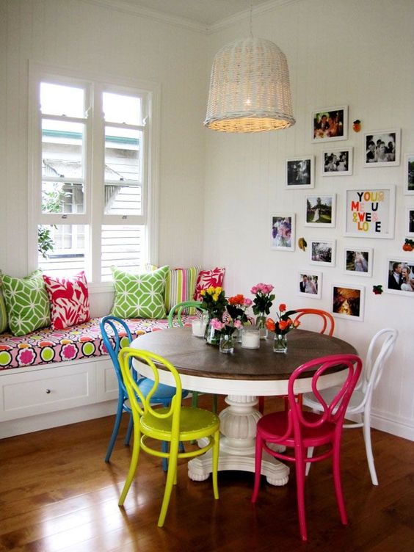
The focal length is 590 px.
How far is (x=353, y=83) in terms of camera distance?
4039 mm

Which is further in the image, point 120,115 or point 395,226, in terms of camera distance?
point 120,115

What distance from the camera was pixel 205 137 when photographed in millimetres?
5316

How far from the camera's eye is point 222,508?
290 centimetres

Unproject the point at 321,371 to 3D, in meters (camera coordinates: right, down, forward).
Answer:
(0.51, 0.43, 2.65)

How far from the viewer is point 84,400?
4.02 m

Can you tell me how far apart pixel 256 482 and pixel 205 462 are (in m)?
0.35

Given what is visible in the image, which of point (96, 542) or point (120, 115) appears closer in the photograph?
point (96, 542)

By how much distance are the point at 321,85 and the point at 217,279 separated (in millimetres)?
1797

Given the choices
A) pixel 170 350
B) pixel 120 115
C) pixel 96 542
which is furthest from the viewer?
pixel 120 115

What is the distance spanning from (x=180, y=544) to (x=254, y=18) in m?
3.93

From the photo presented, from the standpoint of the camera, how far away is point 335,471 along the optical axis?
9.21 feet

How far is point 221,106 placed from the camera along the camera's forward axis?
3.03 m

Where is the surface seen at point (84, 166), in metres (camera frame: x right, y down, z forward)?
(-0.96, -0.85, 4.61)

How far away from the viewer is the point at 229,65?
9.94 ft

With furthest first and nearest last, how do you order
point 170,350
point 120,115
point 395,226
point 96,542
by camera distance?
point 120,115
point 395,226
point 170,350
point 96,542

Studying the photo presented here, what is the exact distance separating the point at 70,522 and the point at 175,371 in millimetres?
881

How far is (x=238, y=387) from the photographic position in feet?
9.03

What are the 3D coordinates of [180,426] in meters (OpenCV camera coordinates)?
(-0.13, 0.72, 2.84)

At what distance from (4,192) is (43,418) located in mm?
1599

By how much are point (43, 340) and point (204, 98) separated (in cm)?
261

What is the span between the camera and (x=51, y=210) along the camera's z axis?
4.48m

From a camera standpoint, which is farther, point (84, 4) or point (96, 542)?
point (84, 4)
